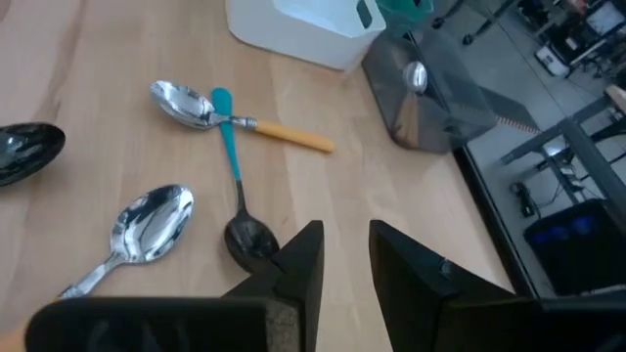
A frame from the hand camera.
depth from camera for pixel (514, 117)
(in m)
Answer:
It's roughly 3.156 meters from the lens.
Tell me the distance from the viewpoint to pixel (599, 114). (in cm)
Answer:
Somewhere near 220.1 centimeters.
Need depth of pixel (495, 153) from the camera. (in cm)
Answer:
That's 256.1 centimeters.
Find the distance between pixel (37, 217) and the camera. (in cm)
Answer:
Estimated at 19.7 centimeters.
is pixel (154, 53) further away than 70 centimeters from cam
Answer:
no
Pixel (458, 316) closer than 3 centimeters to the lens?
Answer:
no
